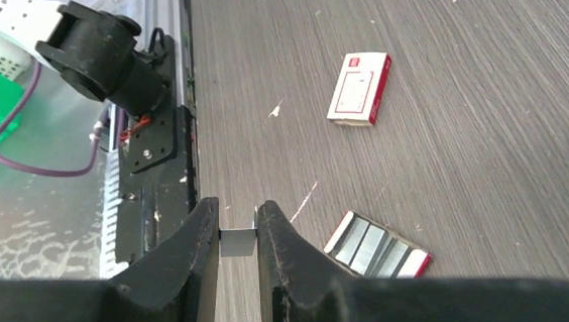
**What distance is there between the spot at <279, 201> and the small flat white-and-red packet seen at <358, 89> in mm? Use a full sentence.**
The Euclidean distance from the spot at <279, 201> to the small flat white-and-red packet seen at <358, 89> measures 121 millimetres.

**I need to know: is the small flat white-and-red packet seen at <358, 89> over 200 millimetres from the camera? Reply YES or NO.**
YES

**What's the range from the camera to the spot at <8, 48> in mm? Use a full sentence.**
In camera coordinates, the spot at <8, 48> has a depth of 734 millimetres.

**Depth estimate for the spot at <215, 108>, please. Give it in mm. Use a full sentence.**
The depth of the spot at <215, 108> is 490 millimetres.

